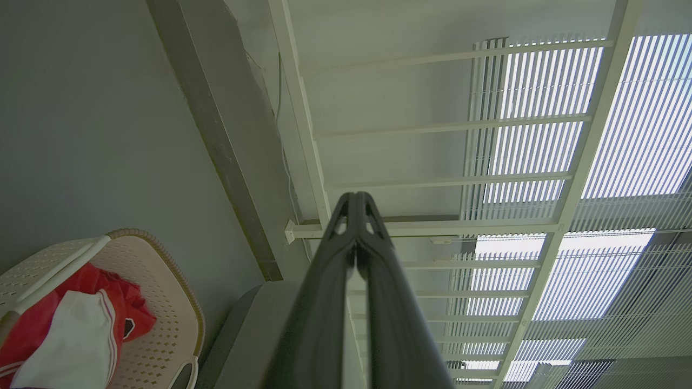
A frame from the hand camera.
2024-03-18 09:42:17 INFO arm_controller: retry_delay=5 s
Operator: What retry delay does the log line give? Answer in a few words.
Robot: 5 s
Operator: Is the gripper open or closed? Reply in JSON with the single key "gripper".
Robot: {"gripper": "closed"}
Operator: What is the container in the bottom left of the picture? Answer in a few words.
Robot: A laundry basket
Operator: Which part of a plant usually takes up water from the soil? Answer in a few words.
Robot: The roots
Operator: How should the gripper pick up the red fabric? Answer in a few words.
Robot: Pinch a loose fold and lift gently
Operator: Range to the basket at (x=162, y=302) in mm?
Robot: Roughly 459 millimeters.
